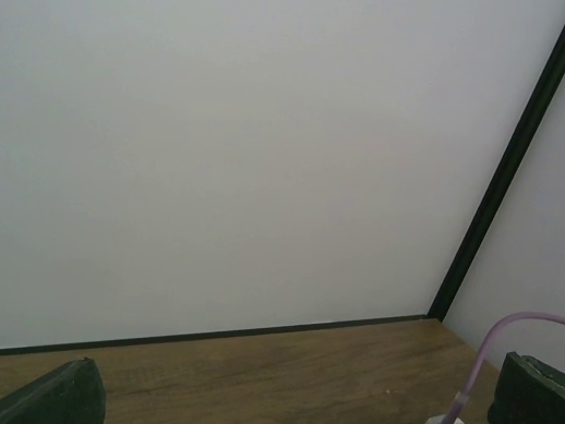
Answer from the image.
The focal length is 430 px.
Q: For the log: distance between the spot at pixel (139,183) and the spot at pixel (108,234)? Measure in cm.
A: Approximately 8.1 centimeters.
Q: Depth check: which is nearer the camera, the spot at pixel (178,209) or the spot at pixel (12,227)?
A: The spot at pixel (12,227).
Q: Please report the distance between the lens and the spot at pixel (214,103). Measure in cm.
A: Approximately 56.4 centimeters.
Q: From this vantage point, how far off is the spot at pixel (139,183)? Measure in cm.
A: Approximately 56.3 centimeters.
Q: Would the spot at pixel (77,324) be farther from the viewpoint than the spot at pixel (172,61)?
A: Yes.
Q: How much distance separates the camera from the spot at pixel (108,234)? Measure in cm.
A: Approximately 57.4 centimeters.
